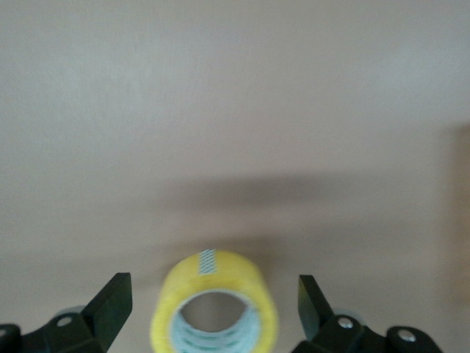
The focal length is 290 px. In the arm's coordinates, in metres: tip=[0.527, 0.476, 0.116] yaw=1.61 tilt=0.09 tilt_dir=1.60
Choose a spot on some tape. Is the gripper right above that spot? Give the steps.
Tape: at (211, 271)
Going straight down, the gripper lands at: (213, 223)
Gap right in the image ≈ -0.004 m
Gap up in the image ≈ -0.028 m
Image right, in the arm's axes = (cos(yaw), sin(yaw)) = (cos(1.61), sin(1.61)) = (-0.039, 0.999)
Image up, in the arm's axes = (-sin(yaw), cos(yaw)) = (-0.999, -0.039)
Move = gap right · image right + gap up · image up = -0.004 · (-0.039, 0.999) + (-0.028) · (-0.999, -0.039) = (0.028, -0.003) m
New position = tip + move = (0.527, 0.476) + (0.028, -0.003) = (0.555, 0.473) m
Distance to move = √(0.028² + (-0.003)²) = 0.028 m
Lined up (within 0.02 m)? 0.028 ≥ 0.02, so no
